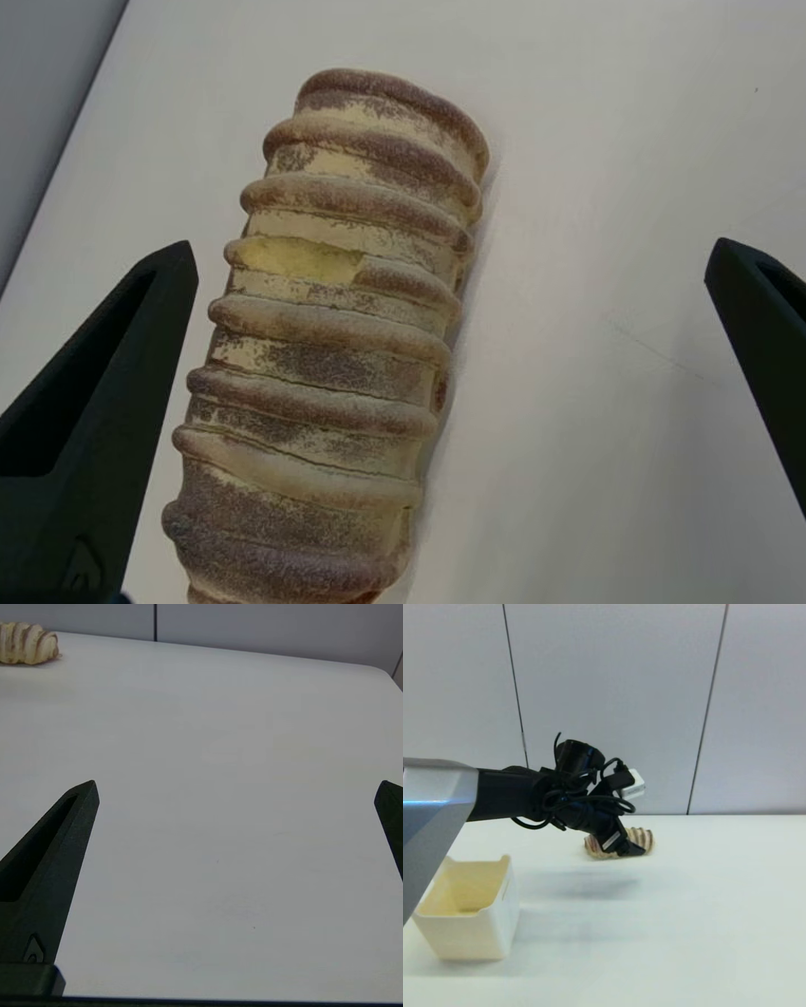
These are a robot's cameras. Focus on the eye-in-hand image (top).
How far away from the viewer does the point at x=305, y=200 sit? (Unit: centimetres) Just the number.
17
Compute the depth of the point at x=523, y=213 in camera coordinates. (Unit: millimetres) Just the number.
210
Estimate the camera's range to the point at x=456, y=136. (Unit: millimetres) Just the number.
185
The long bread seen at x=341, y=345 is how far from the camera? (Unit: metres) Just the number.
0.16
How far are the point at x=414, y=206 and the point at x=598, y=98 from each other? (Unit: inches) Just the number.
3
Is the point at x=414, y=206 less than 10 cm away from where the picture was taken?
No
